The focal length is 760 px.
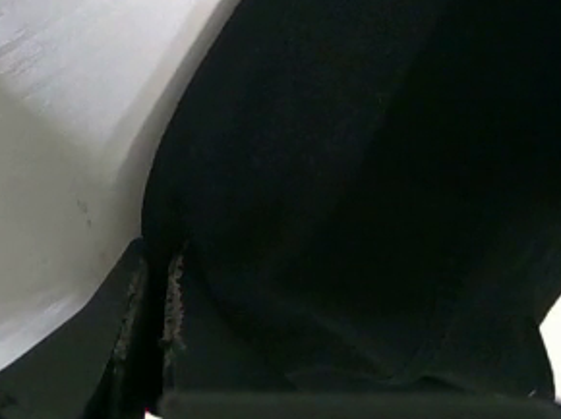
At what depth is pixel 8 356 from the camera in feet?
0.457

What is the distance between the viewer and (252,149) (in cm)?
14.4

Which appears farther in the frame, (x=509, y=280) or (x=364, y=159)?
(x=509, y=280)

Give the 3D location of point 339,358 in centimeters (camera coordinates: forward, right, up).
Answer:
(19.8, 1.4, -3.7)

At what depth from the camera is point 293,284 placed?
0.171 meters

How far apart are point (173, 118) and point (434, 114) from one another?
64 millimetres

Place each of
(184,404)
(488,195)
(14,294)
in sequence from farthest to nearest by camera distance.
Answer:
(488,195) > (14,294) > (184,404)

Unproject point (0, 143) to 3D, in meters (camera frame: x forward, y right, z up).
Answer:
(0.115, -0.044, 0.010)

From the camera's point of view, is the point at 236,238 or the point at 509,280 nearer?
the point at 236,238

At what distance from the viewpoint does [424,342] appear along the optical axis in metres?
0.219

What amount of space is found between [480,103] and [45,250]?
0.103m

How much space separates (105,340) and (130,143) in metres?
0.048

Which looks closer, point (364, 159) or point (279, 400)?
point (279, 400)

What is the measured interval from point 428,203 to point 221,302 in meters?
0.057

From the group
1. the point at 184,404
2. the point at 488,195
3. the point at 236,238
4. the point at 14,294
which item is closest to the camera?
the point at 184,404

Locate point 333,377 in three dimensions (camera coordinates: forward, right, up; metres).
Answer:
(0.201, 0.013, -0.043)

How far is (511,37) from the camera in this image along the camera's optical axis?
0.171 m

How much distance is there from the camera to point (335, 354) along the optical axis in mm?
195

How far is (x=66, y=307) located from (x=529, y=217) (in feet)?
0.427

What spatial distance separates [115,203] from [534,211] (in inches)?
4.93

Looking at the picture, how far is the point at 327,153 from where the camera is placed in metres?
0.155

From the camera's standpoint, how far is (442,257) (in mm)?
201

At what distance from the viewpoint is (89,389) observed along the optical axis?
7.7 cm
